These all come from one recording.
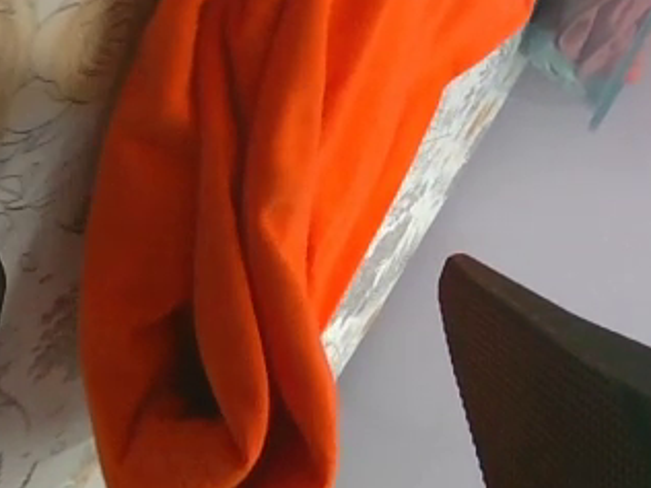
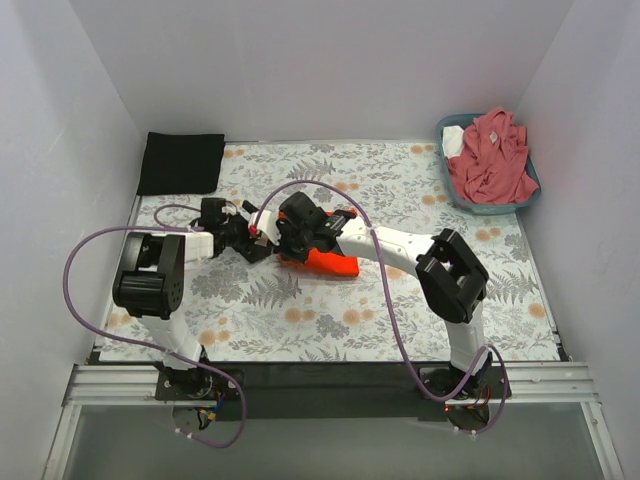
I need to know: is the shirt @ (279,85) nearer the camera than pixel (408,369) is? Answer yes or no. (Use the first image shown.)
Yes
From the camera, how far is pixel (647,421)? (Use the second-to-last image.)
0.083 metres
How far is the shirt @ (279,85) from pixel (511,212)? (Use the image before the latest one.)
0.707 metres
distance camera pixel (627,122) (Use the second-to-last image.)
0.794 metres
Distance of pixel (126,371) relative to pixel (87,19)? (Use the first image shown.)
0.070 metres
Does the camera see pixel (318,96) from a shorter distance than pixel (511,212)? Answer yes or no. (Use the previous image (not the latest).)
Yes
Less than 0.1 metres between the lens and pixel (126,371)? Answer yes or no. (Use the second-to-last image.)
No
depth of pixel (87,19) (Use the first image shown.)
0.132 metres
